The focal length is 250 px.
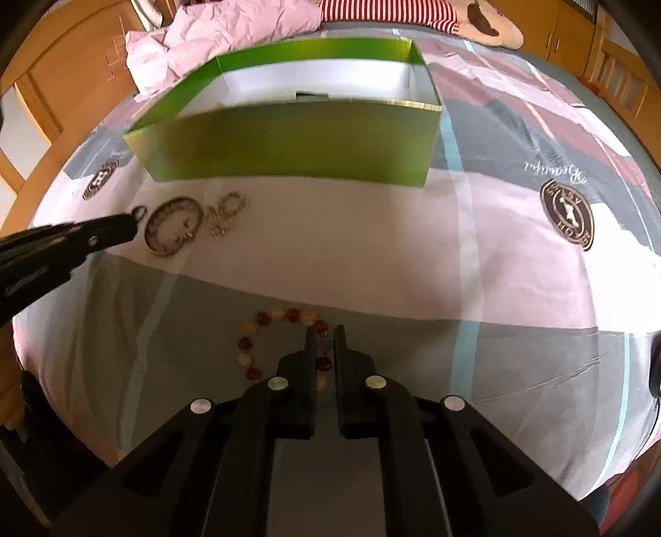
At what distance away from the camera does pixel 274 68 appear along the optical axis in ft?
0.86

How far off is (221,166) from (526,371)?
0.28 m

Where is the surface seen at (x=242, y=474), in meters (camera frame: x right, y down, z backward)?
(-0.019, 0.046, -0.041)

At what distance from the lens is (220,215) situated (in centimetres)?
18.8

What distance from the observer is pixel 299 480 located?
10.3 centimetres

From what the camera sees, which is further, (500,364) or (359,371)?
(500,364)

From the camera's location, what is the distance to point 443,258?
0.15 metres

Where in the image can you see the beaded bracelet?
[264, 318]

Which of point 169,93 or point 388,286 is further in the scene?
point 169,93

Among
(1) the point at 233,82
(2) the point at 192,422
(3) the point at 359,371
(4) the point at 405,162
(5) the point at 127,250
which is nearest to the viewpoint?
(2) the point at 192,422

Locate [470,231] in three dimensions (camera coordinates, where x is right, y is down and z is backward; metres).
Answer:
(0.104, -0.027, -0.160)

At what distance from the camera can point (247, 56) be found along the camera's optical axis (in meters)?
0.25

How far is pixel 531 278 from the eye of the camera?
0.14m

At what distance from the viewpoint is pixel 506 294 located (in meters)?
0.14

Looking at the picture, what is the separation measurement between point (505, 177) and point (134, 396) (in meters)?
0.36

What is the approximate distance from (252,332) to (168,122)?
0.18m

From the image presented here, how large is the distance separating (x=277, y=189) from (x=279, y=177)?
0.046 feet

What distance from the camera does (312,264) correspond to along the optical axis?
0.529ft
